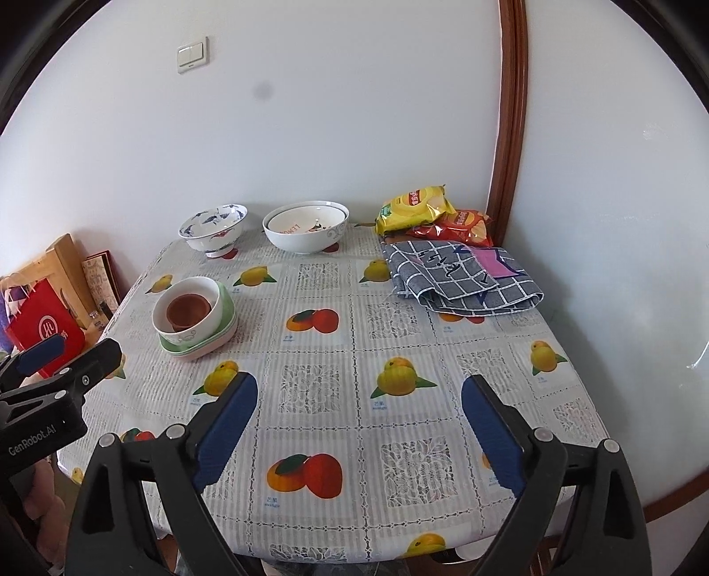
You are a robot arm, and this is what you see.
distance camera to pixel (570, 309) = 47.5 centimeters
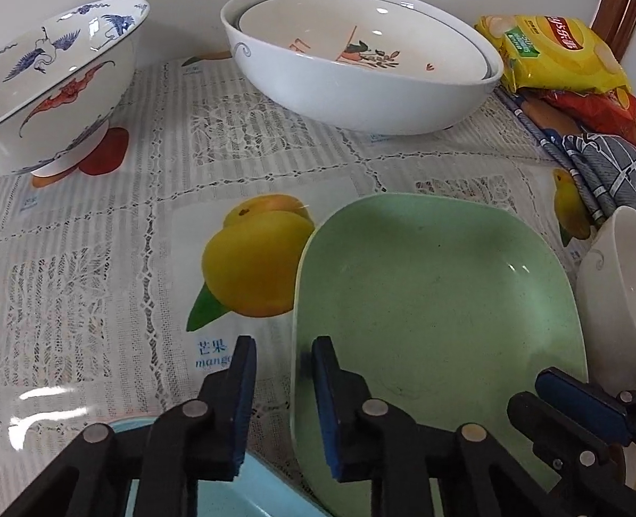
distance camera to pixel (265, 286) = 14.5 centimeters
